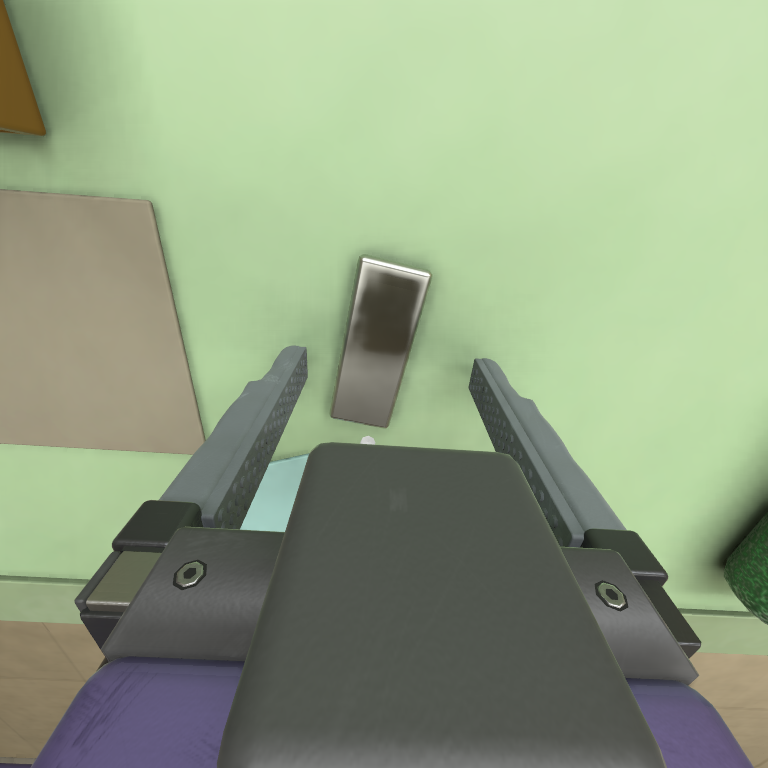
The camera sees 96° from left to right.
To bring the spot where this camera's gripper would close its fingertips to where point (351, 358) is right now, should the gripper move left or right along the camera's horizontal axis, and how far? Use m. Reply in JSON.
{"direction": "left", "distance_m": 0.019}

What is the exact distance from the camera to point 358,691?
0.025m

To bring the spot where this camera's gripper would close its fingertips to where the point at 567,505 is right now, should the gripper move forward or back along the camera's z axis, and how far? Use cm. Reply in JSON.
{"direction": "back", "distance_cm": 8.3}

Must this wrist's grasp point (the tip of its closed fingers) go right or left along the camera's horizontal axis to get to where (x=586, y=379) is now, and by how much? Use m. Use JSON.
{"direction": "right", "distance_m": 0.108}

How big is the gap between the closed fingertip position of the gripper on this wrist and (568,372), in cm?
9.9

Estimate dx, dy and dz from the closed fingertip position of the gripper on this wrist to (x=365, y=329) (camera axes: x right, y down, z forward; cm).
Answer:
(-1.2, -1.8, -0.3)

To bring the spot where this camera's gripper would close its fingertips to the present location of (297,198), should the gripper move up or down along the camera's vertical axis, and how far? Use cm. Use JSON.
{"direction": "up", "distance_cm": 7.2}

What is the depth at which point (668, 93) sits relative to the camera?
0.129 metres

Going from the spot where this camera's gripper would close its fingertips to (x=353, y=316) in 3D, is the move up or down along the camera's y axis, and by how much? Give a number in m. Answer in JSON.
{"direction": "up", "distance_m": 0.024}

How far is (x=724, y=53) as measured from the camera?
0.405ft

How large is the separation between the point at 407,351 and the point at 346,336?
3.1 cm

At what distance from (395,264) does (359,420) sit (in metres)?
0.086

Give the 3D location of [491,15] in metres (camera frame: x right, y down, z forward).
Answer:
(0.038, -0.129, 0.119)

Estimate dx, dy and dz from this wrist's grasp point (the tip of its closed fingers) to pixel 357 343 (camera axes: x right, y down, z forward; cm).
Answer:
(-1.6, -1.2, 0.1)

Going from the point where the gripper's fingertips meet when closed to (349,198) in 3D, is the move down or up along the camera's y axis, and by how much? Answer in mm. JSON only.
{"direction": "up", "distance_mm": 72}

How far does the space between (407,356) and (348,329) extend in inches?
1.28

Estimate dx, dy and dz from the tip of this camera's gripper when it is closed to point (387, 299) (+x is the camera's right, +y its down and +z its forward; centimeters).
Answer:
(-0.1, -3.1, -1.0)

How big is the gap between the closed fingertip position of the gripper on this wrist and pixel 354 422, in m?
0.043

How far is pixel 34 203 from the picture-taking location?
146mm

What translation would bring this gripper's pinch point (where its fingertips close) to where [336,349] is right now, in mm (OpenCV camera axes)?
(-28, -10, 11)
